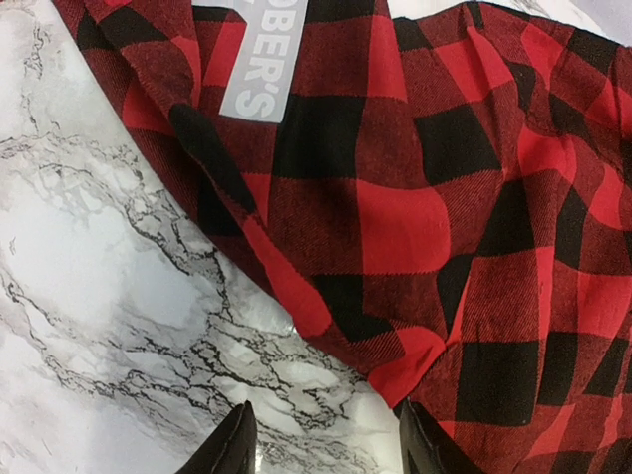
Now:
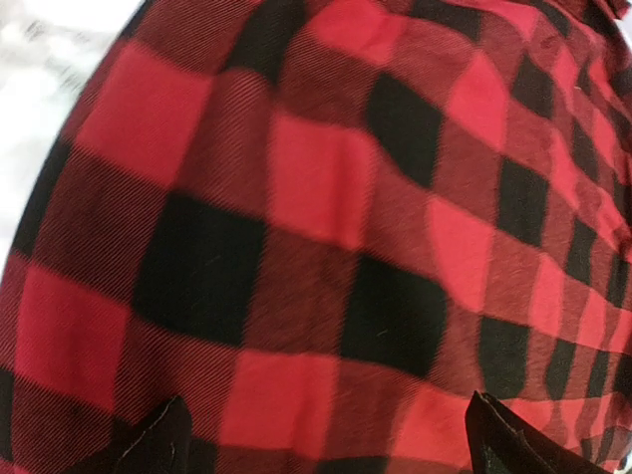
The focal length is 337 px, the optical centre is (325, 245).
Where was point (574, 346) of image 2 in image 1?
out of view
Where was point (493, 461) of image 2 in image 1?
on the gripper
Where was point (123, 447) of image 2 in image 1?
on the gripper
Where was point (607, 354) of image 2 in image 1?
out of view
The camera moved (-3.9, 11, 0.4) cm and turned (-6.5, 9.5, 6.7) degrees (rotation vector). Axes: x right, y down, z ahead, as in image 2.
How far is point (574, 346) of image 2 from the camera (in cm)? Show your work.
Match in image 1: out of view, so can't triangulate
Depth ≈ 17.5 cm
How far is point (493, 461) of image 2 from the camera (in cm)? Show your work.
Match in image 1: it moves with the camera, so can't triangulate
Depth ≈ 7.4 cm
